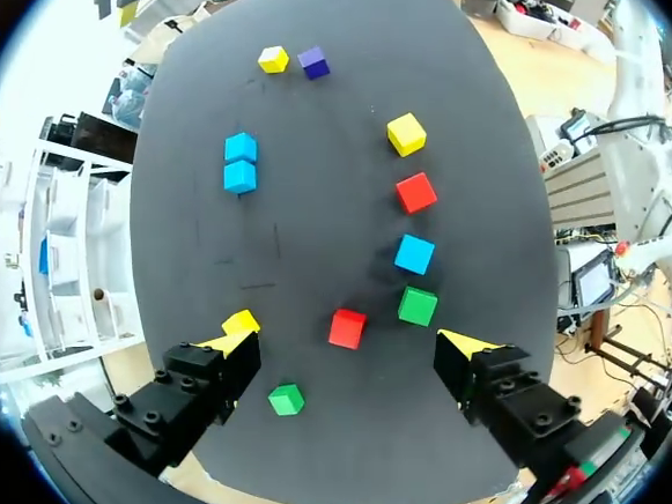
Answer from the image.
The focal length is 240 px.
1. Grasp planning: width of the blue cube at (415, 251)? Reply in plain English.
The blue cube at (415, 251) is roughly 31 millimeters across.
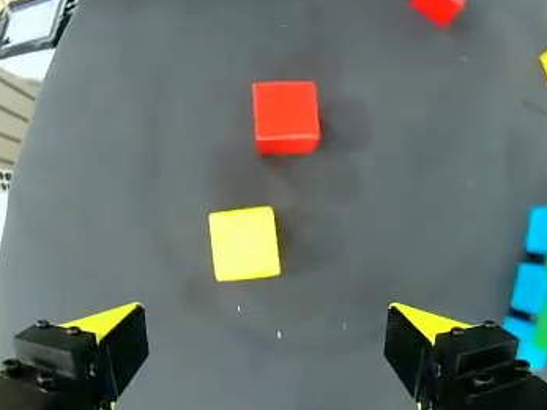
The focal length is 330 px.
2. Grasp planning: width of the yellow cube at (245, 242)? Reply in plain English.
The yellow cube at (245, 242) is roughly 30 millimeters across.
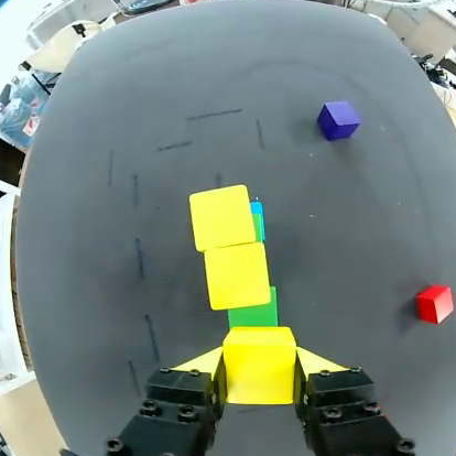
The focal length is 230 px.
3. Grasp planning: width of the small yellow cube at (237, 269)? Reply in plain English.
The small yellow cube at (237, 269) is roughly 29 millimeters across.
